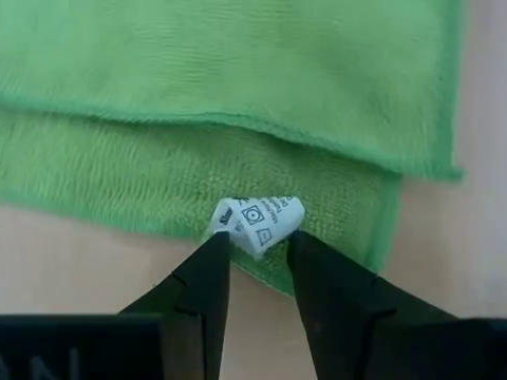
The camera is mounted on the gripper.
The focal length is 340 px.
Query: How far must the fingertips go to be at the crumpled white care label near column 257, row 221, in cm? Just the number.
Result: 1.2
